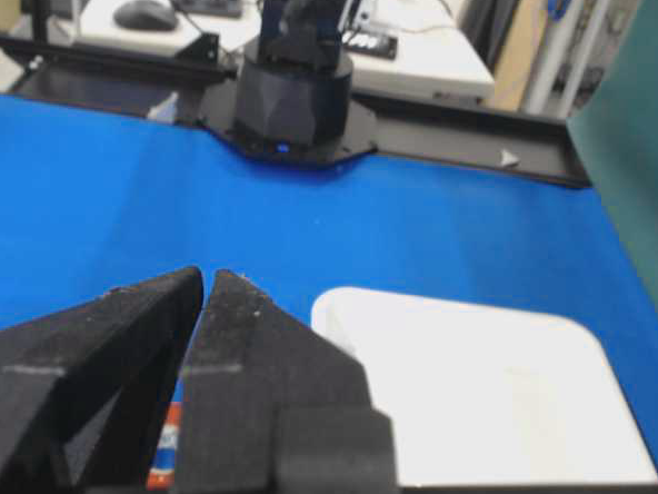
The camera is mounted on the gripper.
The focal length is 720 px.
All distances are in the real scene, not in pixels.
How far do you reckon the spot at (x=6, y=106) is from the spot at (x=280, y=6)?
308 mm.
Please tell me whether the spot at (x=600, y=406) or the spot at (x=6, y=106) is farther from the camera.
The spot at (x=6, y=106).
The spot at (x=280, y=6) is how far from the camera?
664 mm.
Tell me the distance from the camera to the spot at (x=608, y=277).
671 mm.
Checking: how far is the spot at (x=334, y=39) from my camera right now?
690 mm.
The spot at (x=626, y=425) further away than the spot at (x=175, y=101)?
No.
What's the 3D distance the spot at (x=600, y=406) to the spot at (x=608, y=277)?
201 mm.
what is distance between the spot at (x=626, y=425) and the spot at (x=334, y=39)
427 mm.
